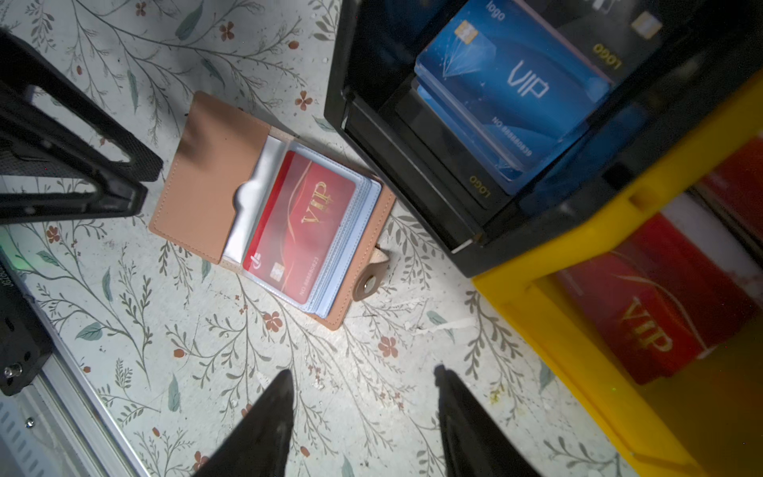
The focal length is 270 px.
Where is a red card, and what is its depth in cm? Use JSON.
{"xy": [306, 207], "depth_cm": 18.5}
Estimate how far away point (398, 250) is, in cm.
18.3
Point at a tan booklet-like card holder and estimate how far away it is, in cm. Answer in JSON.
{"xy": [223, 138], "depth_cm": 19.3}
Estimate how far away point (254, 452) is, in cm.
6.6
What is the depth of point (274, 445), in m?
0.078
